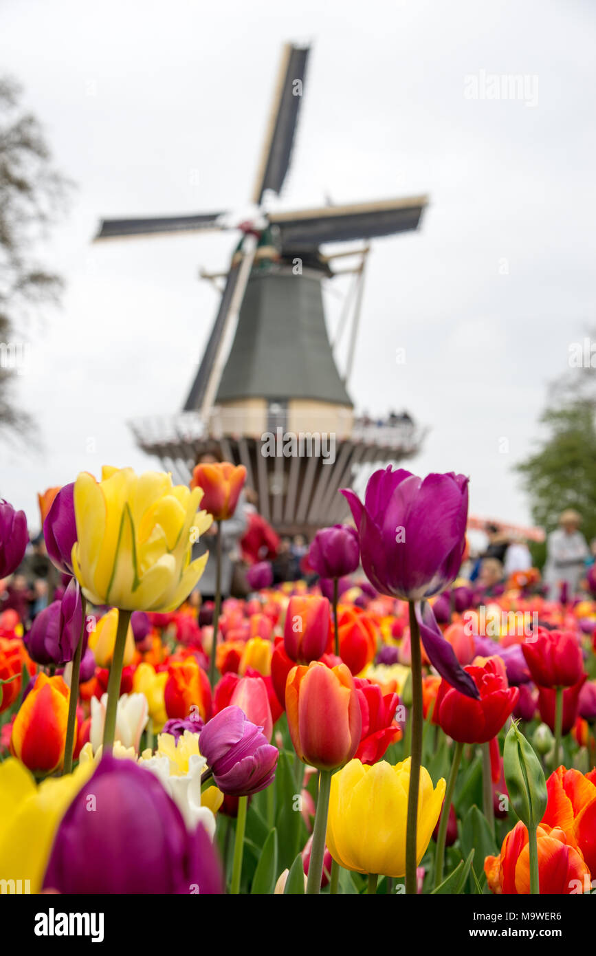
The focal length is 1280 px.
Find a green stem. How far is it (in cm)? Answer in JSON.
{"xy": [414, 755], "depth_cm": 69.9}
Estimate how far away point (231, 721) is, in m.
0.717
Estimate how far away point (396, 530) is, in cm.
70.9
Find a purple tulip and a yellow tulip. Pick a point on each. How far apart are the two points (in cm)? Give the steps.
Purple tulip: at (416, 549), depth ≈ 70.7 cm
Yellow tulip: at (135, 539), depth ≈ 70.2 cm
Gap across the image ≈ 15.4 cm
Depth gap = 70.7 − 70.2 = 0.5 cm
Distance = √(gap across the image² + depth gap²) = √(15.4² + 0.5²) = 15.4 cm
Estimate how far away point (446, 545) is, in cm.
70.7
